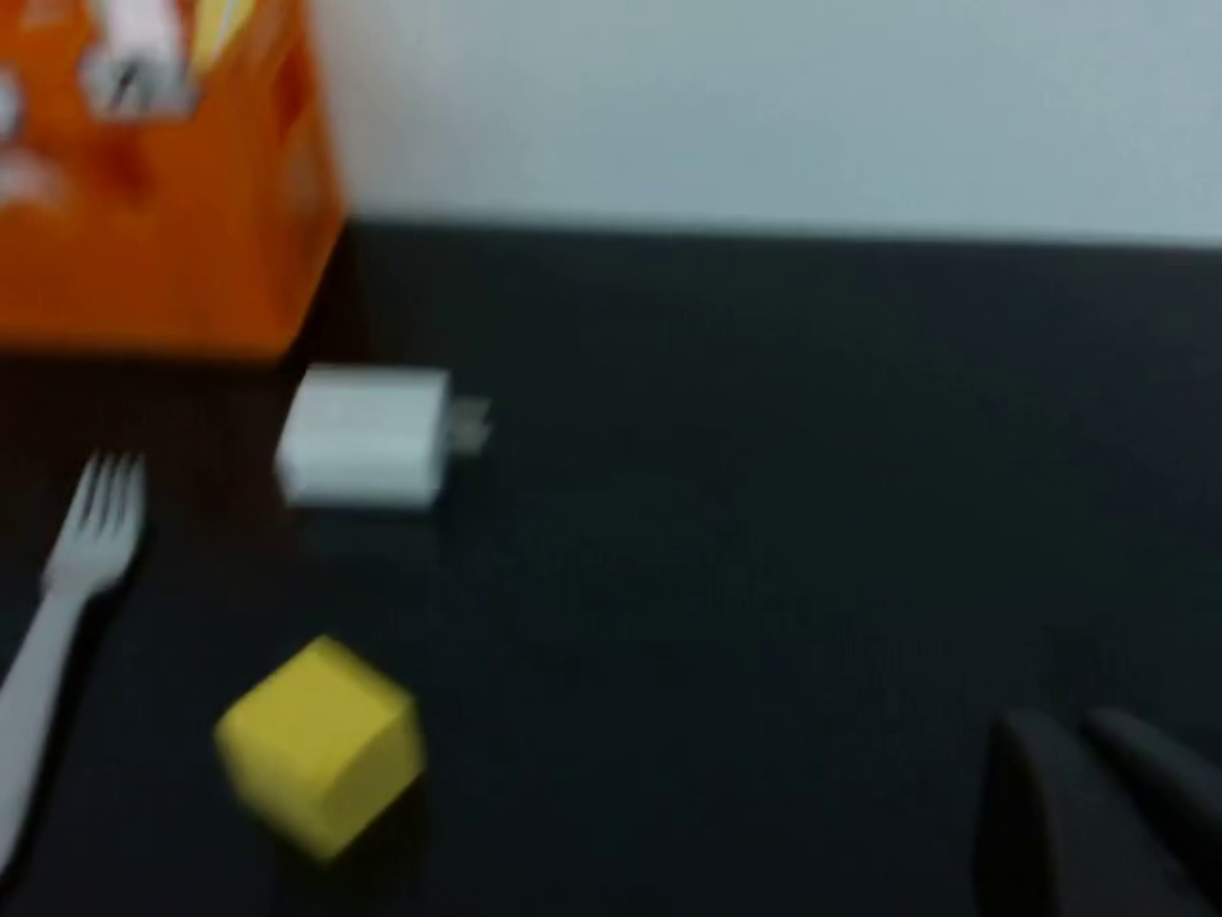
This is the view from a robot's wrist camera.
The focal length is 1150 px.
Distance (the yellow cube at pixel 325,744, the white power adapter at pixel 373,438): 13.1 cm
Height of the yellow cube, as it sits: 3.6 cm
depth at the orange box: 43.4 cm
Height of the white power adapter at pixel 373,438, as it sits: 2.9 cm
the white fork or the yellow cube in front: The yellow cube
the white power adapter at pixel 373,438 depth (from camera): 39.8 cm
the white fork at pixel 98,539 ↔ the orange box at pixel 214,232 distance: 12.2 cm
